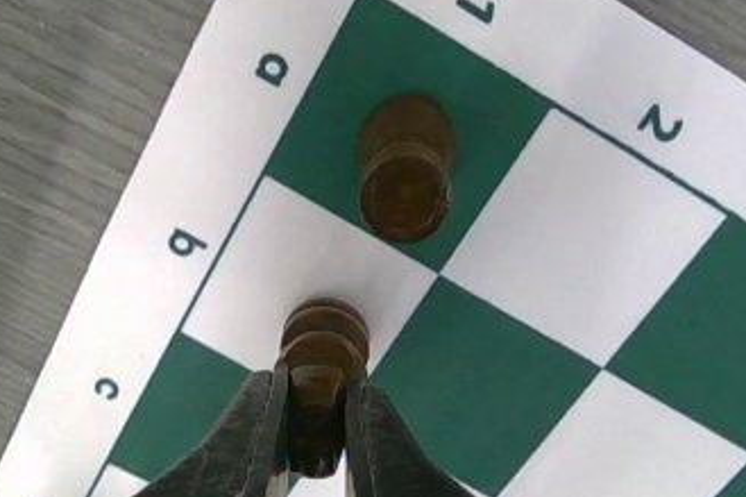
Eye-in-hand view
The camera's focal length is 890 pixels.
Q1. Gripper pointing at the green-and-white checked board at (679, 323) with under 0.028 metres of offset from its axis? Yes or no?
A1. No.

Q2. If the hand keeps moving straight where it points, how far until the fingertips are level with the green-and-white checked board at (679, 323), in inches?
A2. 0.7

